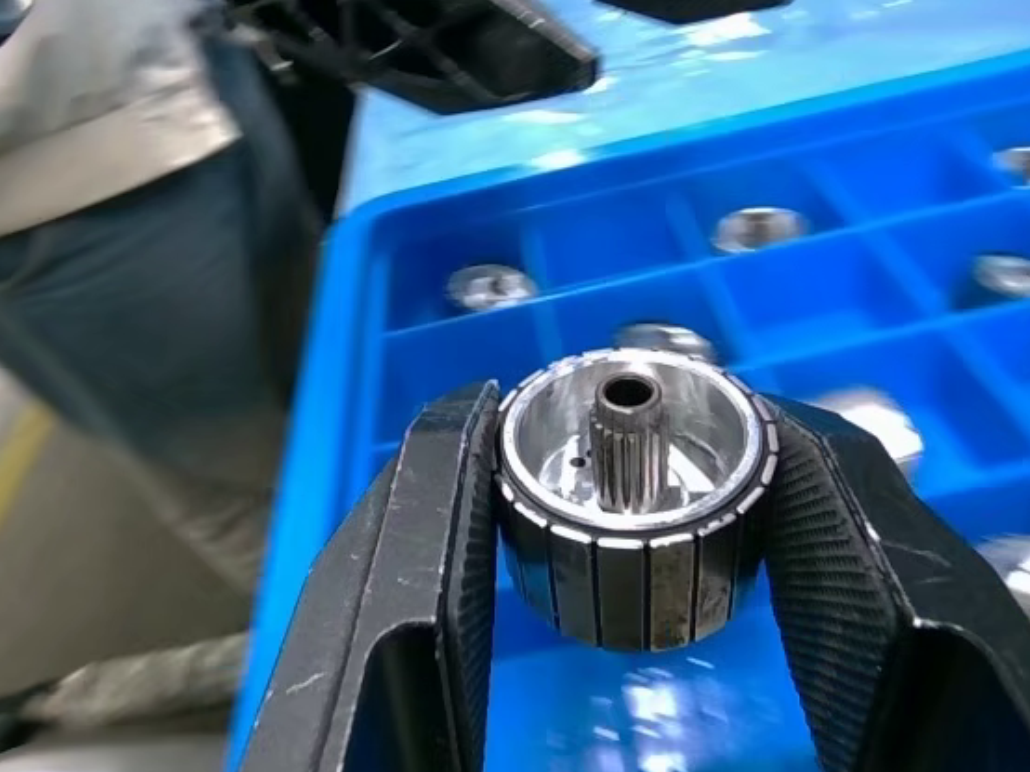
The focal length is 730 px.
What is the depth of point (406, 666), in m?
0.06
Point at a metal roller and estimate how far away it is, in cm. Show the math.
Pixel: (633, 490)
Edges: (637, 350), (637, 650)
Size in pixels = 650 − 350 = 300 px
Real size ≈ 3.6 cm
Depth = focal length × real size / size in pixels = 730 × 3.6 / 300 = 8.8 cm
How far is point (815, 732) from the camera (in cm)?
7.3
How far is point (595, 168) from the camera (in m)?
0.25
